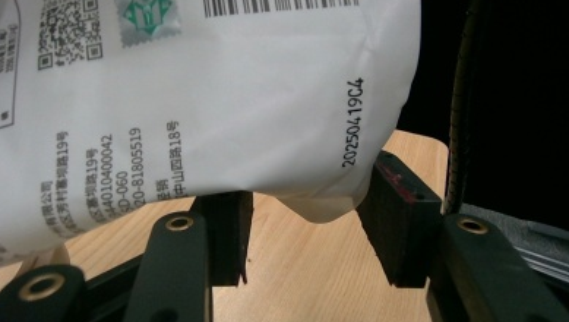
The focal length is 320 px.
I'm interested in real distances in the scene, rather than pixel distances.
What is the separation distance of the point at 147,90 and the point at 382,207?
0.065m

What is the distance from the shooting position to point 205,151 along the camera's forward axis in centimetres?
6.9

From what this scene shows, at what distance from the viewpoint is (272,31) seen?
67 mm

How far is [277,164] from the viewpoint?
2.77 inches

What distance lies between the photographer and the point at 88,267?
0.820 ft

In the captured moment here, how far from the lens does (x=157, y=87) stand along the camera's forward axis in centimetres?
7.0

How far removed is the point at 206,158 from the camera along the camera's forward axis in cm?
6.9

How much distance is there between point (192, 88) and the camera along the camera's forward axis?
2.70 inches

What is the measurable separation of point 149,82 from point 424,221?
0.228 ft

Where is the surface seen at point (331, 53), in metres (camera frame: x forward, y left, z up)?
(0.068, -0.010, 0.023)

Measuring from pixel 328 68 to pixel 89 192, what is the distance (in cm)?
6.1

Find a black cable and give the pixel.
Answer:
[464, 111]

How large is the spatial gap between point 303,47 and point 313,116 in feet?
0.049

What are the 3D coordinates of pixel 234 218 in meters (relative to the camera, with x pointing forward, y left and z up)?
(0.075, 0.012, -0.014)

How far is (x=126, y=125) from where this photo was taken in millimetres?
70
